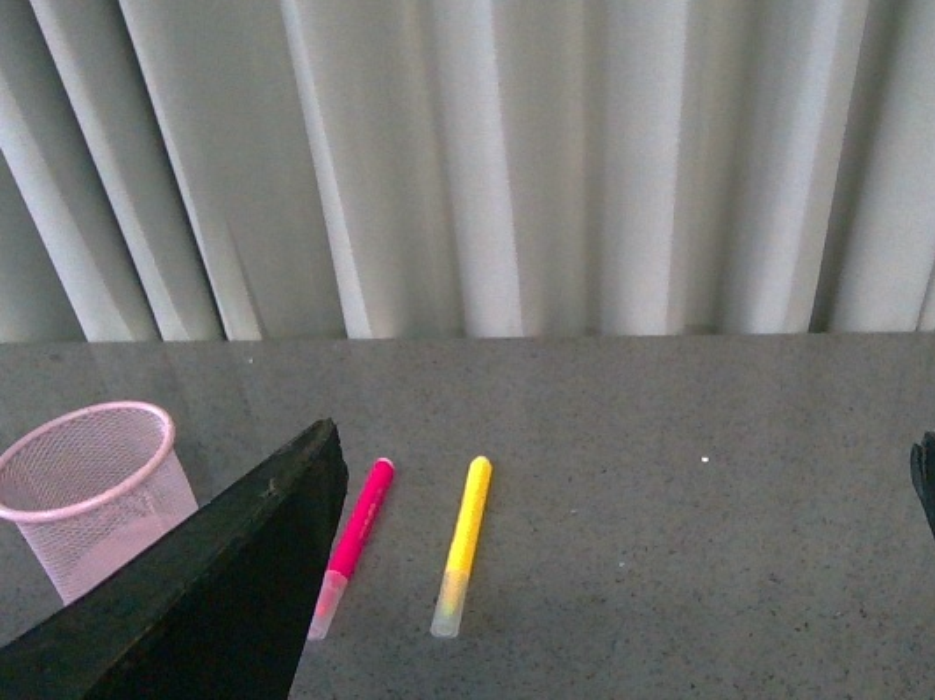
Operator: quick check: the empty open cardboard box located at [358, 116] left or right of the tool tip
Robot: I can't tell, because I don't see any empty open cardboard box.
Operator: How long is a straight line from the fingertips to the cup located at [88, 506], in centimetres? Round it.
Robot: about 36 cm
